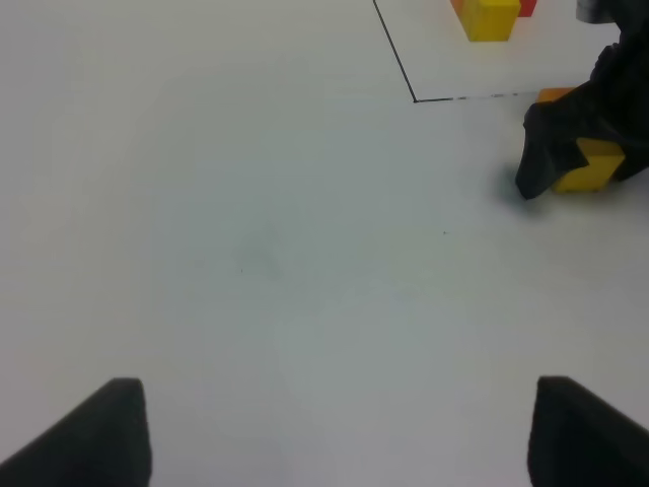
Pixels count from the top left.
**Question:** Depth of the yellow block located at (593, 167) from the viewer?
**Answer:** Roughly 46.2 cm

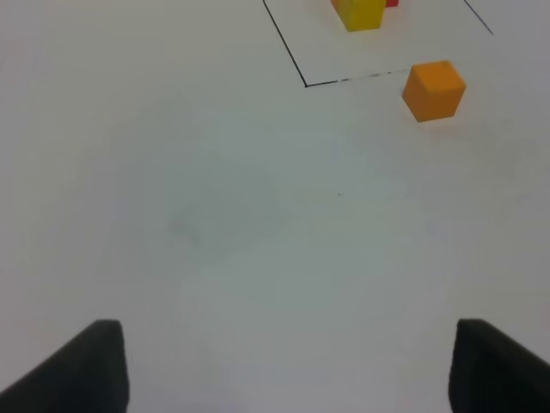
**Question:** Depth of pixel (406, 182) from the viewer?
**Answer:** Roughly 46.7 cm

